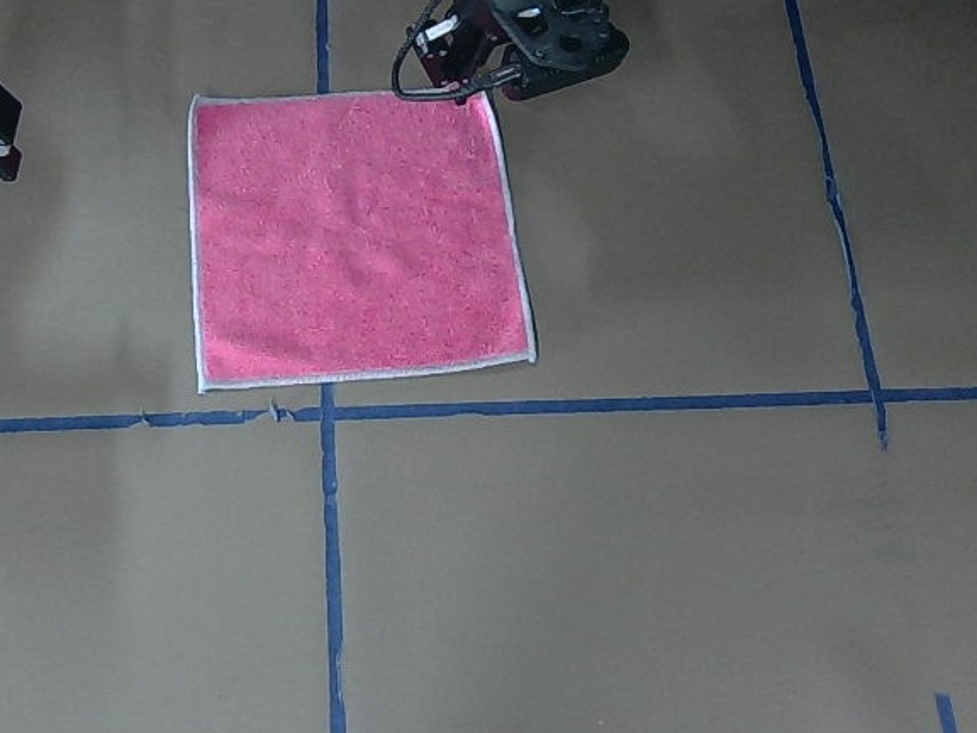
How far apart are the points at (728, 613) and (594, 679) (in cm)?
10.3
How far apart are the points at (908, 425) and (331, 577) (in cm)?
43.0
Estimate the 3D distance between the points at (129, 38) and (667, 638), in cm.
62.0
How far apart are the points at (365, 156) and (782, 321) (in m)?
0.34
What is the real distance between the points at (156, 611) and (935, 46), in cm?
77.1
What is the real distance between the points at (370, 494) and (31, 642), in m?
0.24
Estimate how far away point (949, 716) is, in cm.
76.5
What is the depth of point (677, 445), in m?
0.84
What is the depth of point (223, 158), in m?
0.91
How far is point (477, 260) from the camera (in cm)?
88.4
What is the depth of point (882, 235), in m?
0.92
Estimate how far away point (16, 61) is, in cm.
94.3
